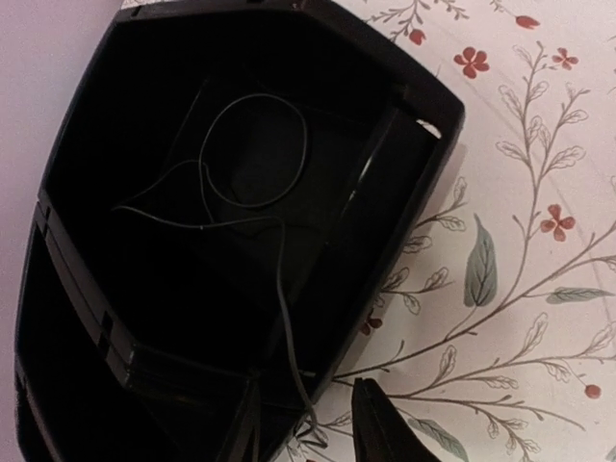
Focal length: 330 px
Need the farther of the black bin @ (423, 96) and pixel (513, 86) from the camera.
pixel (513, 86)

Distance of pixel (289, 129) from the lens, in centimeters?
16 cm

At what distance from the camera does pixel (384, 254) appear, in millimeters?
97 mm

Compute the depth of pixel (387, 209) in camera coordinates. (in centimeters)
9 cm

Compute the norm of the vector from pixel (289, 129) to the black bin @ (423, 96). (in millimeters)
85 mm

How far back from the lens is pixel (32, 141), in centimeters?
30 cm

